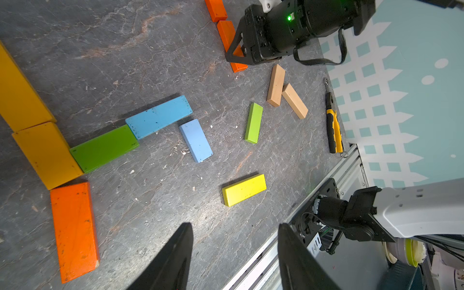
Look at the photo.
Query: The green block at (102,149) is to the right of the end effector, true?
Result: Nope.
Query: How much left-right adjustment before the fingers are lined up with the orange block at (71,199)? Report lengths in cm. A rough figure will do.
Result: 17 centimeters to the left.
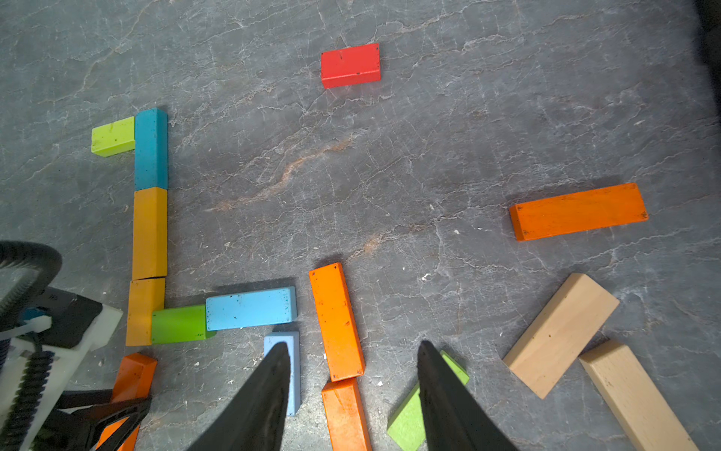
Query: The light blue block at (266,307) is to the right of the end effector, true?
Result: Nope.
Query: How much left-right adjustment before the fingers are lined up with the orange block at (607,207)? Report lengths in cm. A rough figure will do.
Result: 20 centimeters to the right.
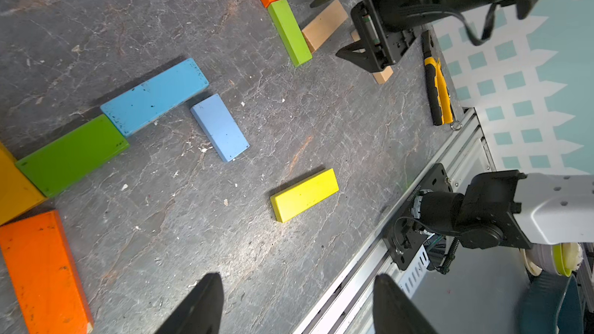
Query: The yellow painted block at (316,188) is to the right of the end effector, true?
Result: Yep.
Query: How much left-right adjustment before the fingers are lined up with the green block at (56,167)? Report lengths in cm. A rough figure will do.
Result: 17 centimeters to the left.
